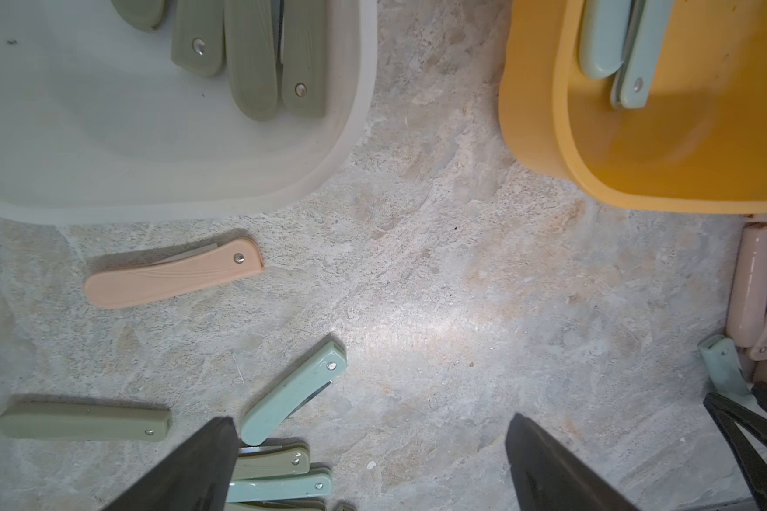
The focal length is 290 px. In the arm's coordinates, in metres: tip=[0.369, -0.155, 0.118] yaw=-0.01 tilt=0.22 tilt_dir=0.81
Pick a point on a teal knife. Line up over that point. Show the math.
Teal knife: at (312, 377)
Spot straight below the gripper: (350, 289)
Gap right in the picture ≈ -0.028 m
Gap up in the picture ≈ -0.056 m
Picture right, in the arm's axes = (cos(yaw), sin(yaw)) = (cos(-0.01), sin(-0.01)) = (1.000, -0.010)
Picture up, in the arm's axes = (-sin(yaw), cos(yaw)) = (0.010, 1.000)
Move = gap right × picture right + gap up × picture up = -0.028 × (1.000, -0.010) + (-0.056) × (0.010, 1.000) = (-0.029, -0.056) m
New position = tip + move = (0.369, -0.155) + (-0.029, -0.056) = (0.340, -0.211) m
Distance to move = √((-0.029)² + (-0.056)²) = 0.063 m
Already lined up (within 0.02 m)? 0.063 ≥ 0.02, so no
